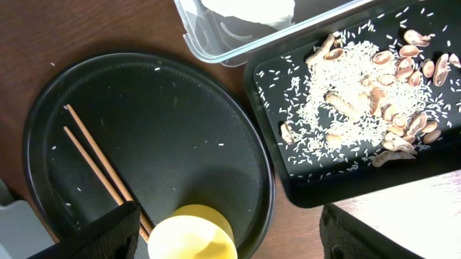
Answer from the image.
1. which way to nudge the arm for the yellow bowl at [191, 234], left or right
left
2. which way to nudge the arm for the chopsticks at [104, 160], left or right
left
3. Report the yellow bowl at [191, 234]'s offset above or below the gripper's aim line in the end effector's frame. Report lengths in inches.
down by 9in
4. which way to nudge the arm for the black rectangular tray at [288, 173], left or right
right
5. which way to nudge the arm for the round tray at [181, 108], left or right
left
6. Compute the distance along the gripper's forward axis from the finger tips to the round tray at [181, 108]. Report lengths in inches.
approx. 8in
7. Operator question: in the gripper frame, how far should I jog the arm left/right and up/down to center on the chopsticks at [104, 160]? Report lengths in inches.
left by 7in, then down by 4in
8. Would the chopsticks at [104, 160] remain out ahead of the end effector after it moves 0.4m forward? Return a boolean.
false
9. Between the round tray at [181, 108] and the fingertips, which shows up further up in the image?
the round tray at [181, 108]
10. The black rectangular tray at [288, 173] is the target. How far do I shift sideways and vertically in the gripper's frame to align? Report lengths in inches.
right by 3in, then down by 4in
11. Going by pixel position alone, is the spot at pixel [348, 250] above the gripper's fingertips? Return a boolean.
false
